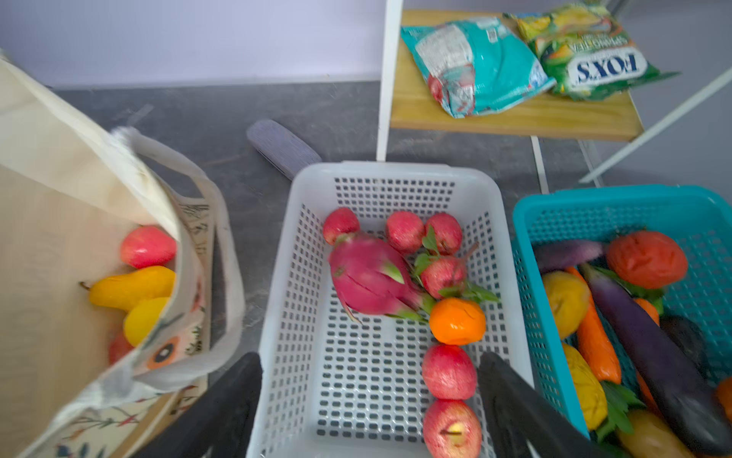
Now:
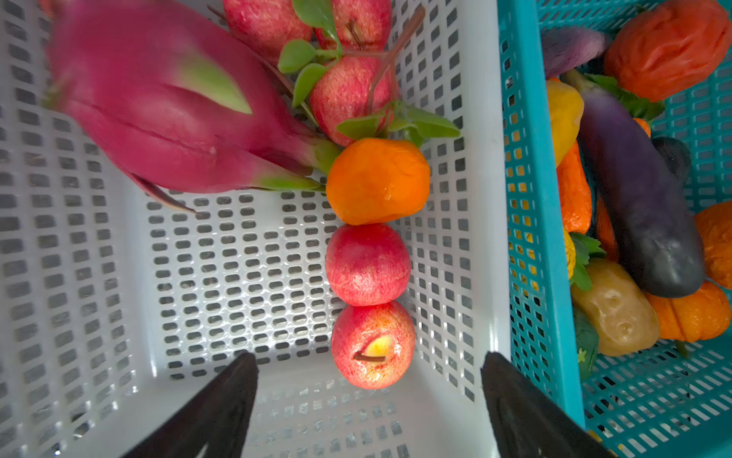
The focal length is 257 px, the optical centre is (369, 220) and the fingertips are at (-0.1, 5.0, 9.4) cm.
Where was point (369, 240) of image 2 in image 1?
[451, 353]
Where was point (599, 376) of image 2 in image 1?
out of view
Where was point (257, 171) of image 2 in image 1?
[397, 306]
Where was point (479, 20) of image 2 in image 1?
[503, 252]
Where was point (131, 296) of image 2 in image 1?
[313, 368]
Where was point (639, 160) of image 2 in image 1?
[641, 329]
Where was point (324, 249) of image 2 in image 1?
[419, 359]
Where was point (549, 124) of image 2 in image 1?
[546, 302]
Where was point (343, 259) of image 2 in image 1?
[435, 362]
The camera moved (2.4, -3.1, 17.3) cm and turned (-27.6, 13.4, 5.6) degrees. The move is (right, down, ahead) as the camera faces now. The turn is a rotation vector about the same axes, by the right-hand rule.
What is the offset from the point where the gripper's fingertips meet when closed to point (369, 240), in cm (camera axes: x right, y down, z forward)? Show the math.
Same point in image 1: (451, 353)
Lens distortion: small, but non-square pixels can throw off triangulation
Estimated depth ~ 16.7 cm
Right of the camera = (x - centre x) * depth / focal length = (369 - 369) * 16.7 / 257 = 0.0 cm
Down from the camera = (y - centre y) * depth / focal length = (240 - 220) * 16.7 / 257 = 1.3 cm
Offset = (right, down, depth) - fingertips = (0.0, 1.3, 16.7) - (-0.1, 5.0, 9.4) = (0.1, -3.7, 7.3) cm
Would the fingertips close on that exact spot? no
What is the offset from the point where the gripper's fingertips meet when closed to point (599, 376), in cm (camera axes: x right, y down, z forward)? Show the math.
Same point in image 1: out of view, so can't triangulate
Estimated depth ~ 23.2 cm
Right of the camera ~ 20.8 cm
Down from the camera ~ 13.2 cm
Offset = (right, down, depth) - fingertips = (20.8, 13.2, 23.2) - (-0.1, 5.0, 9.4) = (20.9, 8.2, 13.8) cm
Would the fingertips close on that exact spot? no
